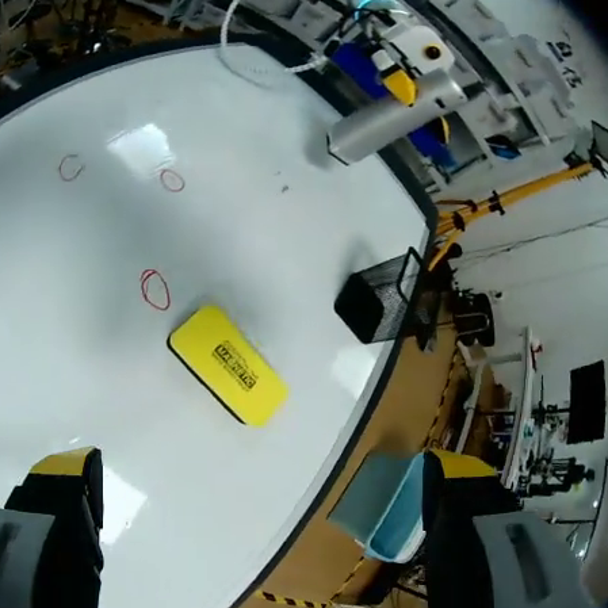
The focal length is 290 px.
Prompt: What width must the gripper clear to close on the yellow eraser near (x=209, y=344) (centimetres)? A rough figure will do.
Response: The real width of the yellow eraser near (x=209, y=344) is roughly 5 cm.

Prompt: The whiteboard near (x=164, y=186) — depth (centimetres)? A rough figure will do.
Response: From where the picture was taken, the whiteboard near (x=164, y=186) is about 25 cm away.

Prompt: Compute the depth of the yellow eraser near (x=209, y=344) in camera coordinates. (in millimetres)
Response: The distance between the lens and the yellow eraser near (x=209, y=344) is 225 mm.

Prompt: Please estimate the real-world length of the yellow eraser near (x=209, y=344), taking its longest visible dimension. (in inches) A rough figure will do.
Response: The physical length of the yellow eraser near (x=209, y=344) comes to roughly 4 in.

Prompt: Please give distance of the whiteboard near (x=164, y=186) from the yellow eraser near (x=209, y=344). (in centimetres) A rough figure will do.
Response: The distance of the whiteboard near (x=164, y=186) from the yellow eraser near (x=209, y=344) is about 17 cm.

